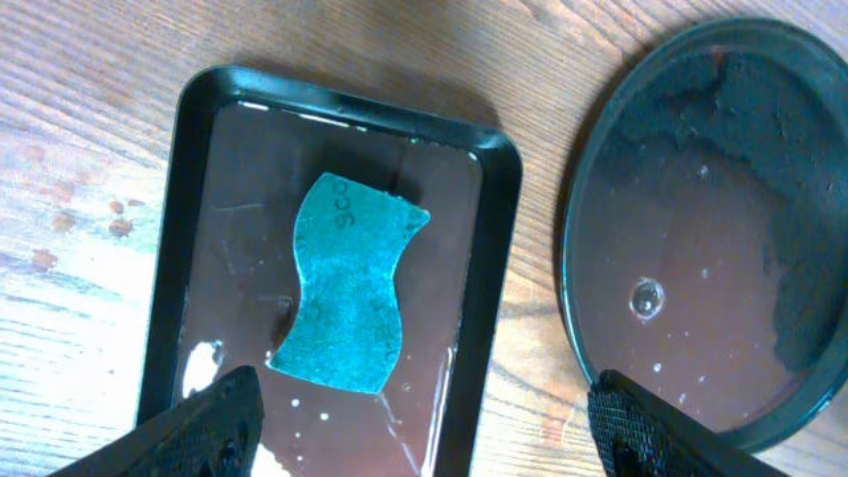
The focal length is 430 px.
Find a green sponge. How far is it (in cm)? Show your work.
Pixel: (358, 225)
Opposite edges: (327, 385), (369, 188)
Apparent size = √((369 − 327)² + (385 − 188)²) = 201 px
Real size ≈ 11.4 cm
Depth = focal length × real size / apparent size = 430 × 11.4 / 201 = 24.4 cm
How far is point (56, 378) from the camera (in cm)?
23.3
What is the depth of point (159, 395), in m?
0.242
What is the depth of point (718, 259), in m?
0.363
